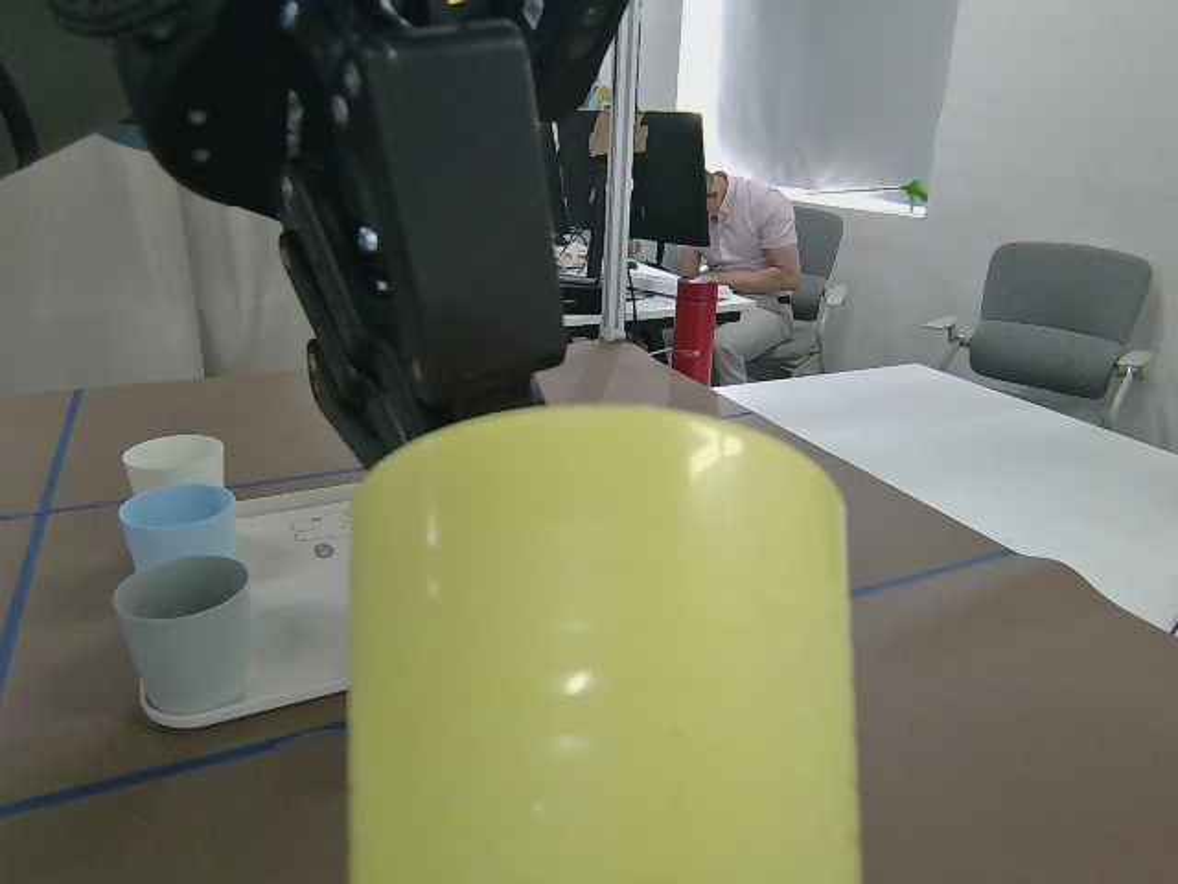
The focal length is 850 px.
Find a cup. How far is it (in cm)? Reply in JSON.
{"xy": [599, 645], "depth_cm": 10.4}
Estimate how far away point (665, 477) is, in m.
0.110
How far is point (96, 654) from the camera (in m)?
0.592
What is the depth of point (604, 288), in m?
1.389
